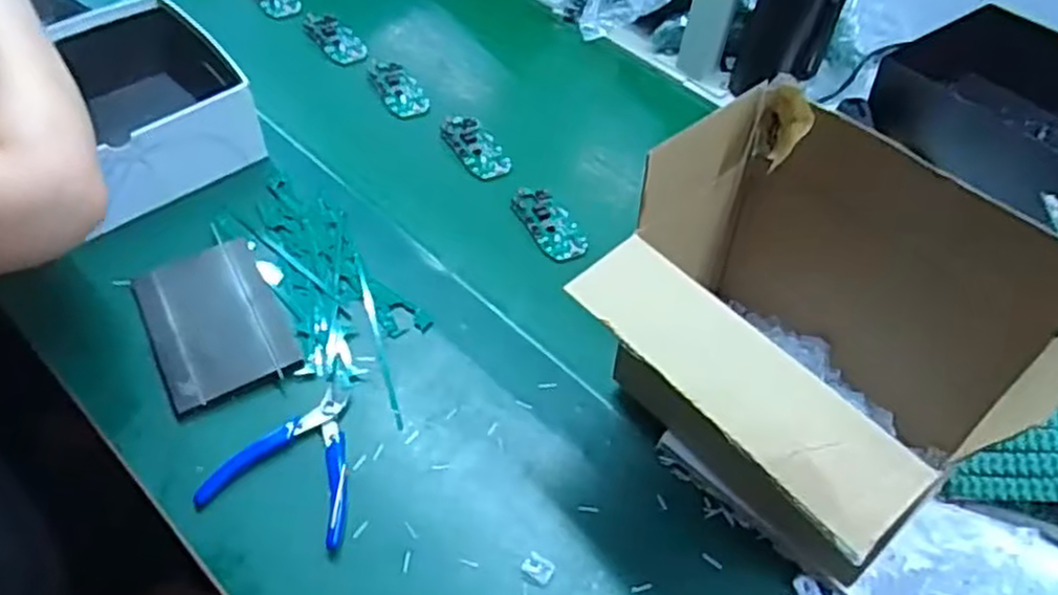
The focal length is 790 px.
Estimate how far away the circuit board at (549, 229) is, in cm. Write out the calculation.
Edges: (523, 187), (575, 259)
True span across the view ≈ 8.5 cm
Span in pixels = sqrt((575 - 523)^2 + (259 - 187)^2) = 89 px
Depth = focal length * true span / span in pixels = 790 * 8.5 / 89 = 75.4 cm
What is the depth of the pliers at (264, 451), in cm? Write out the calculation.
Edges: (333, 384), (332, 552)
True span across the view ≈ 12.5 cm
Span in pixels = sqrt((333 - 332)^2 + (552 - 384)^2) = 168 px
Depth = focal length * true span / span in pixels = 790 * 12.5 / 168 = 58.8 cm
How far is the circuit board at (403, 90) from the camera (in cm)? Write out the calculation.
Edges: (378, 60), (416, 117)
True span across the view ≈ 7.6 cm
Span in pixels = sqrt((416 - 378)^2 + (117 - 60)^2) = 69 px
Depth = focal length * true span / span in pixels = 790 * 7.6 / 69 = 87.0 cm
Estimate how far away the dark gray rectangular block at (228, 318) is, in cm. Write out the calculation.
Edges: (186, 257), (242, 389)
True span across the view ≈ 11.8 cm
Span in pixels = sqrt((242 - 186)^2 + (389 - 257)^2) = 143 px
Depth = focal length * true span / span in pixels = 790 * 11.8 / 143 = 65.2 cm
